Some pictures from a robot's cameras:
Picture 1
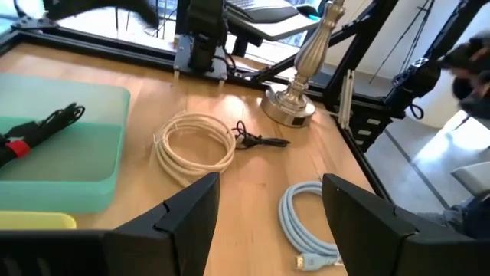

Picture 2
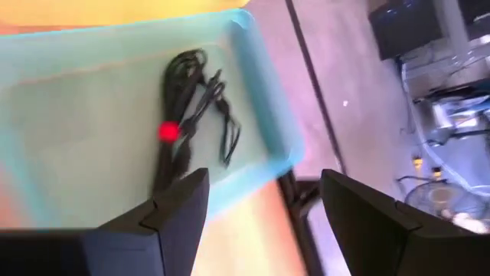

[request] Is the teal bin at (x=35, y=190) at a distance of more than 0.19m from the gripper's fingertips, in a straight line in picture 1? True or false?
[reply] True
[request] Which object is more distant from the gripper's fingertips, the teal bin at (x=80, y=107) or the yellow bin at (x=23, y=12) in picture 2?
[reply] yellow bin
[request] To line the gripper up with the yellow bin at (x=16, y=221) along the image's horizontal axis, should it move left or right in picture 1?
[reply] left
